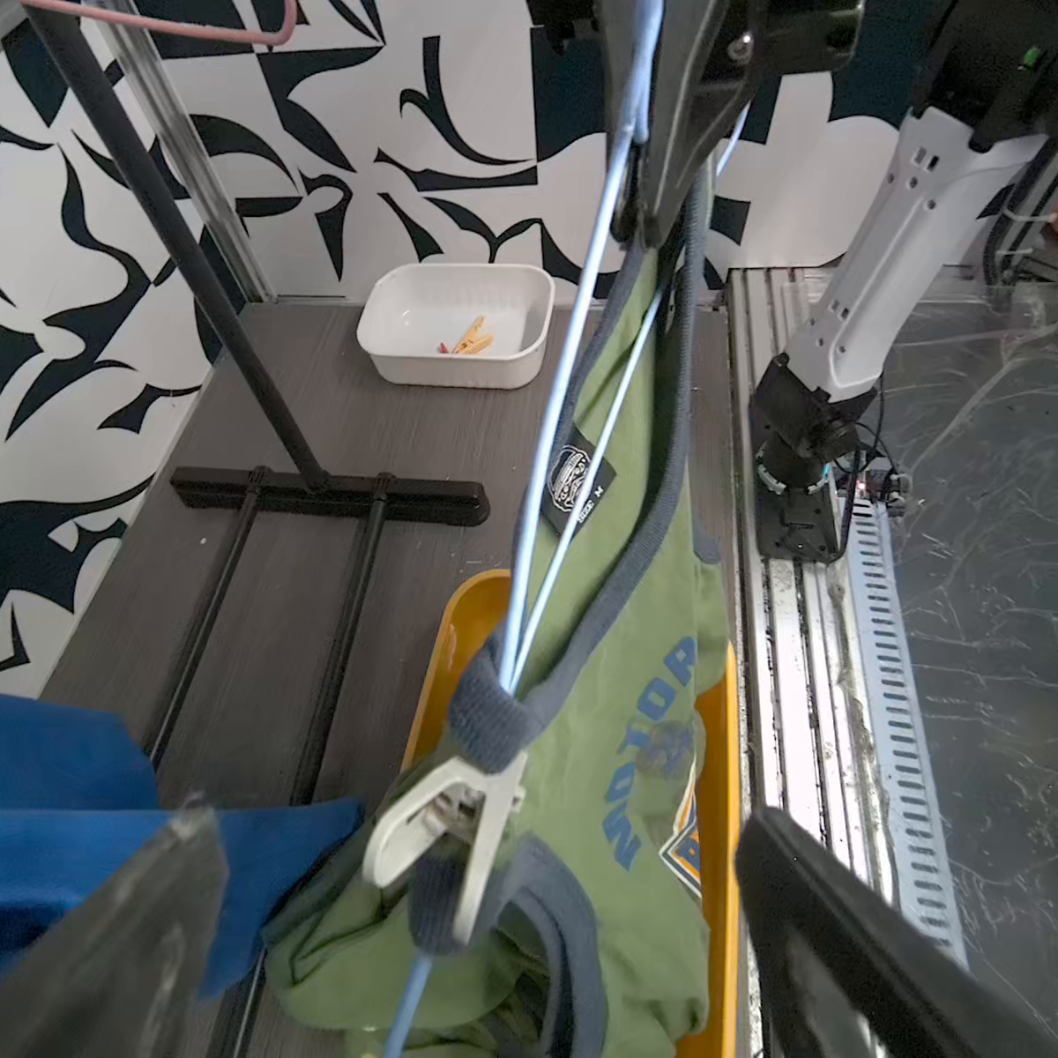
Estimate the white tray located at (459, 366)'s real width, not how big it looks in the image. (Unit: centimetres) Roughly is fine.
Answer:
25 centimetres.
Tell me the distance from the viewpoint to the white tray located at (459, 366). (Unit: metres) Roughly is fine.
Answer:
0.73 metres.
